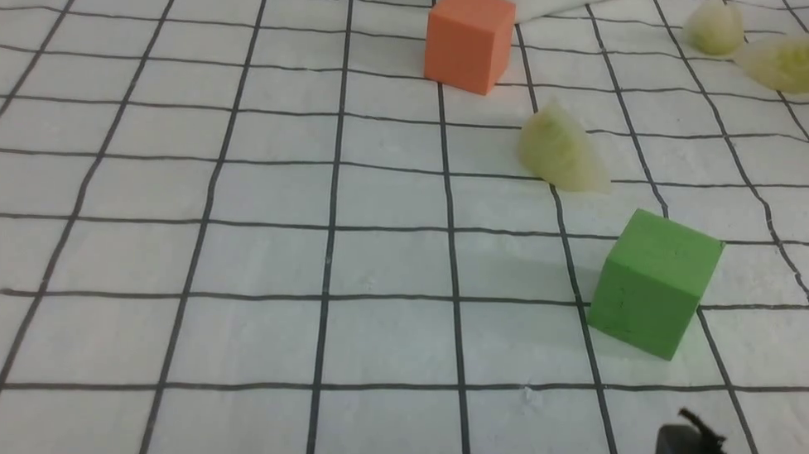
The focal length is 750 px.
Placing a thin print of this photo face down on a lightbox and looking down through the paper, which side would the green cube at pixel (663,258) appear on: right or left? Left.
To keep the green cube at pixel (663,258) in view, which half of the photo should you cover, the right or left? Left.
